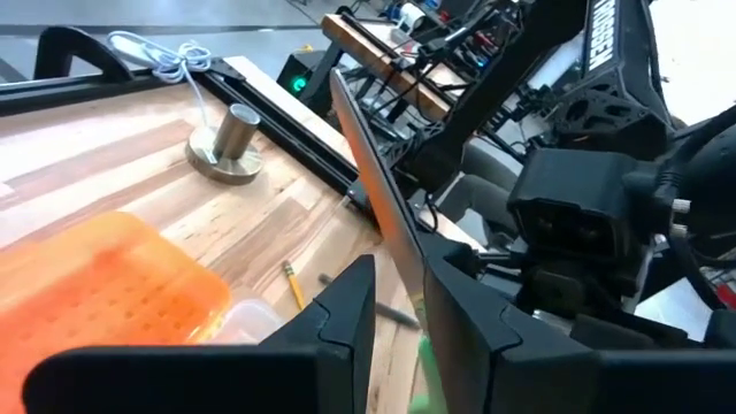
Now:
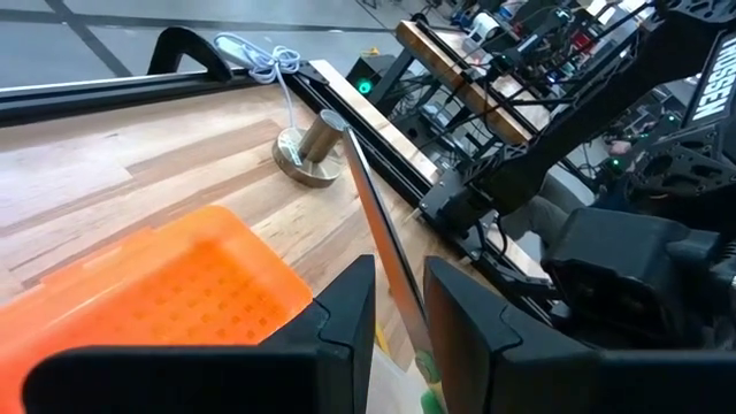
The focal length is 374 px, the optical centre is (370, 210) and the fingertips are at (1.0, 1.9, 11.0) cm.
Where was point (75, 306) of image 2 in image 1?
out of view
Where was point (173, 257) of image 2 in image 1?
[66, 270]
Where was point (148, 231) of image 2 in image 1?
[32, 246]
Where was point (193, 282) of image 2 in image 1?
[93, 294]
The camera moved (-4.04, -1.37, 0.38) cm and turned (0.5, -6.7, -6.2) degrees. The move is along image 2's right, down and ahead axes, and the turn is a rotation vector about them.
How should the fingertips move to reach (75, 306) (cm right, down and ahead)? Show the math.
In image 1: out of view, so can't triangulate
Depth by eye ≈ 24.7 cm
Right of the camera ≈ -19.8 cm
Down from the camera ≈ 6.5 cm
Offset = (right, down, depth) - fingertips = (-19.8, 6.5, 24.7) - (1.0, 1.9, 11.0) = (-20.8, 4.6, 13.7) cm
Between the fingers? no
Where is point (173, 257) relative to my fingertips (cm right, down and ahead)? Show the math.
In image 1: (66, 270)
Lens distortion: small
With the camera's turn undone = (66, 270) rotated by (-0.5, 6.7, 6.2) degrees = (128, 240)
Disparity in x = 128 - 173 = -45 px
Pixels from centre = 128 - 370 = -242 px
Depth = (focal length * move right - pixels from centre * move ahead) / disparity = (374 * (-4.04) - (-242) * 0.38) / (-45) = (-1510.96 - (-91.96)) / (-45) = -1419 / (-45) = 31.5 cm
Right of the camera ≈ -16.8 cm
Down from the camera ≈ 4.0 cm
Offset = (right, down, depth) - fingertips = (-16.8, 4.0, 31.5) - (1.0, 1.9, 11.0) = (-17.8, 2.1, 20.5) cm
Between the fingers? no
